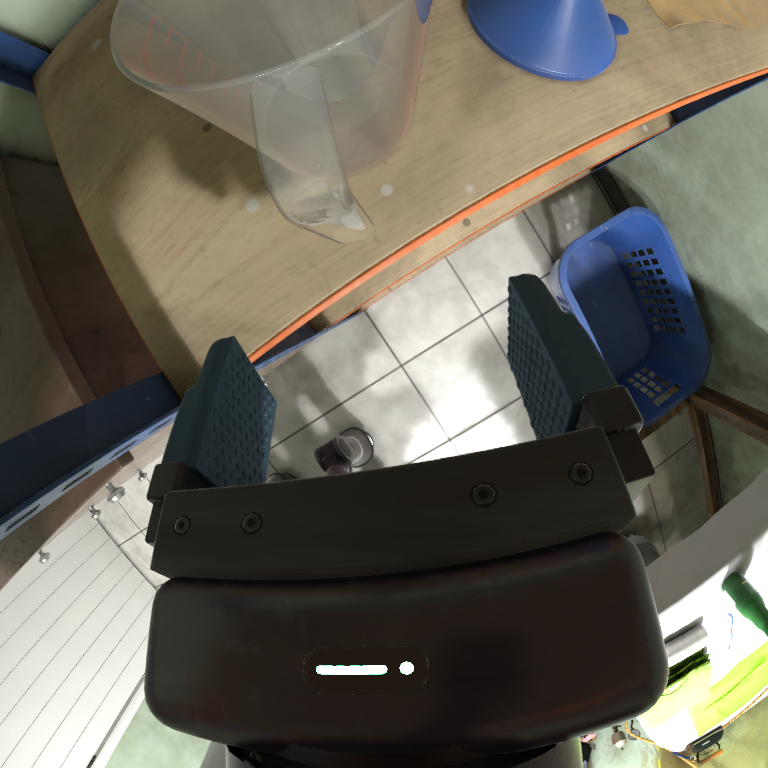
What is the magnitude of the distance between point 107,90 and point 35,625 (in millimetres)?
1908

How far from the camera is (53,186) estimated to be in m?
0.330

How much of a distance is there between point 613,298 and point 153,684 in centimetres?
136.7

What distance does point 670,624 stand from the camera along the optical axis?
47.6 cm

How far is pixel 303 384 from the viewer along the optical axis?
1246 millimetres

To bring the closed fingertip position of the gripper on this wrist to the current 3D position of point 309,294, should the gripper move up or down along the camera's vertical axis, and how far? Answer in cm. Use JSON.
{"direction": "up", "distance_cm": 4.3}

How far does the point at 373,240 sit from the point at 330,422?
1.088 m

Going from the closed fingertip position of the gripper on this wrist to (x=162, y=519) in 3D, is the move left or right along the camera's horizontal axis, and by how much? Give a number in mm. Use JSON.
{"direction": "left", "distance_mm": 47}

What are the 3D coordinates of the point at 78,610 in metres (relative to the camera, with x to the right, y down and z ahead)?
(-1.410, 1.045, 1.121)

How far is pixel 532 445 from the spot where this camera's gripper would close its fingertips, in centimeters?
7.6

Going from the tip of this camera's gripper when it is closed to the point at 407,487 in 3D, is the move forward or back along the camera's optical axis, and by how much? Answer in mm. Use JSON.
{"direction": "back", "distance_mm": 66}

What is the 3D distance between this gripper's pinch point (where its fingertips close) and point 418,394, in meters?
1.102

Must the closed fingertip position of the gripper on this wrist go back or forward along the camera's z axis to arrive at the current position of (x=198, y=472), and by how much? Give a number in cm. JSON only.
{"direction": "back", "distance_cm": 4.1}

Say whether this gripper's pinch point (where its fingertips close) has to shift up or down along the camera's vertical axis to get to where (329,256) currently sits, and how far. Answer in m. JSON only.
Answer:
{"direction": "up", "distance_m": 0.066}

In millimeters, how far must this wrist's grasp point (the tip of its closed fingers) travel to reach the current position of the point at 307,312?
122

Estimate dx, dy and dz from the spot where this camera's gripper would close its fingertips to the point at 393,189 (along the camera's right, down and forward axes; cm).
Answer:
(0.8, -10.6, 8.2)

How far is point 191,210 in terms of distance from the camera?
22.3 centimetres

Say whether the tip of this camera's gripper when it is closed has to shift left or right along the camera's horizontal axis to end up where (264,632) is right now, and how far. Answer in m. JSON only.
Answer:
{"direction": "left", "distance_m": 0.017}

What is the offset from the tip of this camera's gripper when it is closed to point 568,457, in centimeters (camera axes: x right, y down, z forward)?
(3.5, 2.6, -6.9)

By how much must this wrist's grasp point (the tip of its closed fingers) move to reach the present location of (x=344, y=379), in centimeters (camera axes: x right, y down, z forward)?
(-12.6, -0.1, 110.1)
